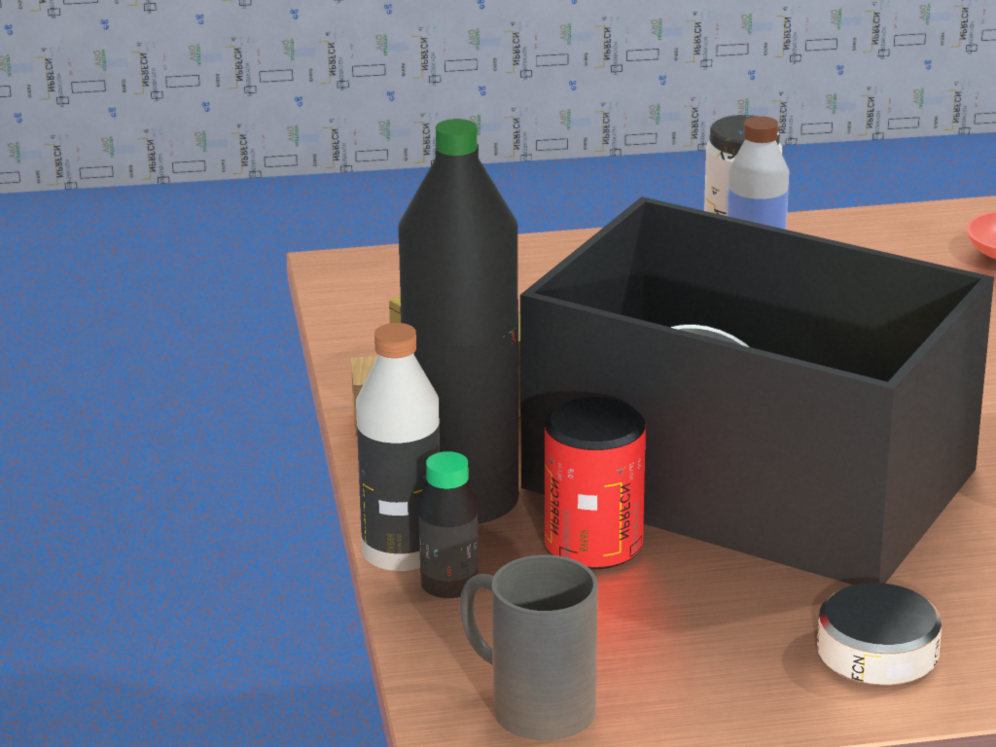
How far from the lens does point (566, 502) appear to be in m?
1.869

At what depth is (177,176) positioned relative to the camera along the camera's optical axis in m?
4.369

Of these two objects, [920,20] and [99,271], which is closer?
[99,271]

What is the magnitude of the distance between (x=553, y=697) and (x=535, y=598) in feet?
0.248

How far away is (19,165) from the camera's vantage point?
432.2 centimetres

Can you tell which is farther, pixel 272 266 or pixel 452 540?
pixel 272 266

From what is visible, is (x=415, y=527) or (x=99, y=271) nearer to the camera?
(x=415, y=527)

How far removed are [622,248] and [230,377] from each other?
5.895 feet

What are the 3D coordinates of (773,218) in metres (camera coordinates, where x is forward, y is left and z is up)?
(2.260, -0.244, 0.138)

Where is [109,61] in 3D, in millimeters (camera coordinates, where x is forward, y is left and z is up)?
(4254, 648, 520)

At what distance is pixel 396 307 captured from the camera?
212.3cm

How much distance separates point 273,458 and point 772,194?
144.8 cm

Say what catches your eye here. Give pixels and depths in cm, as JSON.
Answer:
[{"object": "can", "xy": [594, 481], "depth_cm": 185.2}]

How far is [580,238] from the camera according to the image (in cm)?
238.9

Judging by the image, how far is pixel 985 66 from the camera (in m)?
4.471

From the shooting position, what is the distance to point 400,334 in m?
1.830

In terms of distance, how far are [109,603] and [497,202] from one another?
5.026 feet

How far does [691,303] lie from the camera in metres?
2.077
